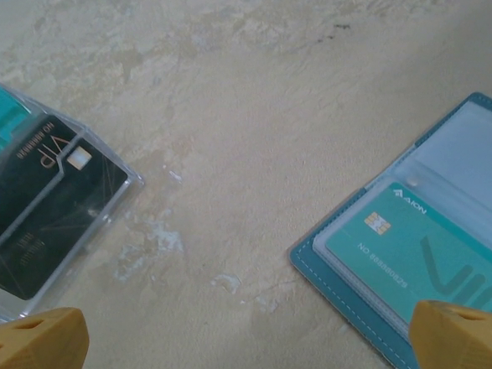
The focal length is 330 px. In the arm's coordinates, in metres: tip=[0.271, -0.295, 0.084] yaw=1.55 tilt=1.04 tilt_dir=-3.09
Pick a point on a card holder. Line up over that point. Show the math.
Card holder: pixel (472, 163)
Spot straight below the gripper: (262, 353)
Error right in the image: about 0.117 m
Error up in the image: about 0.090 m
Image right, in the arm's axes = (cos(yaw), sin(yaw)) = (cos(1.55), sin(1.55)) = (0.021, 1.000)
Image up, in the arm's axes = (-sin(yaw), cos(yaw)) = (-1.000, 0.021)
Move = error right * image right + error up * image up = 0.117 * (0.021, 1.000) + 0.090 * (-1.000, 0.021) = (-0.088, 0.119) m
New position = tip + move = (0.271, -0.295) + (-0.088, 0.119) = (0.183, -0.176) m
Length of the move = sqrt((-0.088)^2 + 0.119^2) = 0.148 m
Lined up already (within 0.02 m)? 0.148 >= 0.02, so no
